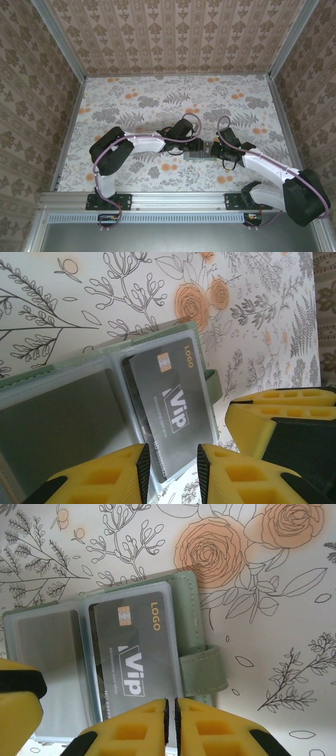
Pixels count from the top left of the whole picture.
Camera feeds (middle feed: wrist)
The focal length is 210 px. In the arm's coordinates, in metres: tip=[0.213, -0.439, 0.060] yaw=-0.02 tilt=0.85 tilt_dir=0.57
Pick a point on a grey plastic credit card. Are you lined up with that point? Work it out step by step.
Grey plastic credit card: at (170, 404)
Going straight down, the gripper lands at: (134, 437)
Gap right in the image ≈ 0.027 m
Gap up in the image ≈ 0.018 m
Image right, in the arm's axes = (cos(yaw), sin(yaw)) = (cos(-0.02), sin(-0.02)) = (1.000, -0.020)
Image up, in the arm's axes = (-sin(yaw), cos(yaw)) = (0.020, 1.000)
Move = gap right · image right + gap up · image up = 0.027 · (1.000, -0.020) + 0.018 · (0.020, 1.000) = (0.027, 0.017) m
Goal = tip + move = (0.213, -0.439) + (0.027, 0.017) = (0.240, -0.422) m
Length of the move = √(0.027² + 0.017²) = 0.032 m
Lined up (within 0.02 m)? 0.032 ≥ 0.02, so no
